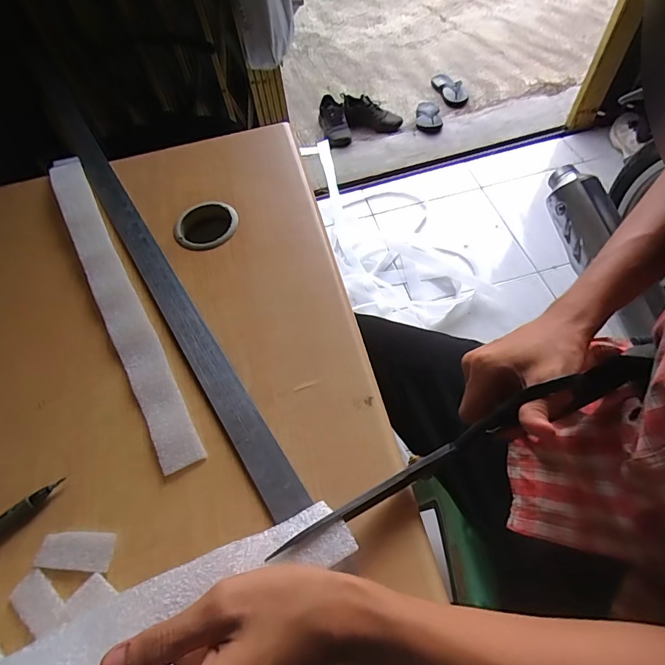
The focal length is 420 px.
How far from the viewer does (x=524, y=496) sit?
0.391 meters

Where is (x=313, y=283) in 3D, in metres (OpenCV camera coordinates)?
(-0.018, -0.046, 0.400)

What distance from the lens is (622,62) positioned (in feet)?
4.535

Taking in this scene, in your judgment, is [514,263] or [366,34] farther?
[366,34]

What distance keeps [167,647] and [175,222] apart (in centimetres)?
37.5

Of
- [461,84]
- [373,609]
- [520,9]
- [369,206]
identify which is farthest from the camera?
[520,9]

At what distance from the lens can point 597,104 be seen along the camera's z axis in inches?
58.17

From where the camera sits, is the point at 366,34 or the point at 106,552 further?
the point at 366,34

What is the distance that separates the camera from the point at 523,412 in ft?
0.908

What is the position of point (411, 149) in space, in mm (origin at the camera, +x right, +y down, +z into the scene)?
(299, -693, 1600)

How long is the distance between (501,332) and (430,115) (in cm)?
101.0

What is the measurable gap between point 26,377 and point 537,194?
5.346ft

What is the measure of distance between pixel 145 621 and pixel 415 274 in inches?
46.36

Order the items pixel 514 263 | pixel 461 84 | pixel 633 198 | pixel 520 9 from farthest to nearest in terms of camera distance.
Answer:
1. pixel 520 9
2. pixel 461 84
3. pixel 514 263
4. pixel 633 198

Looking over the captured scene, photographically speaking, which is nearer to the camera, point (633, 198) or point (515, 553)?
point (515, 553)

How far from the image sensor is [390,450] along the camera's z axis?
0.316 m

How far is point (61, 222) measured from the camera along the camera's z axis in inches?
17.72

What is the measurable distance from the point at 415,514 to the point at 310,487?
76 millimetres

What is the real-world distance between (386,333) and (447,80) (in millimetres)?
1696

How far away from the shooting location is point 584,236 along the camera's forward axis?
86.7 cm

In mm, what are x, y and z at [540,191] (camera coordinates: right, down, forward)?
(756, -513, 1537)

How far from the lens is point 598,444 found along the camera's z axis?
0.338 meters

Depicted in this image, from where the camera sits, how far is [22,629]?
273 millimetres
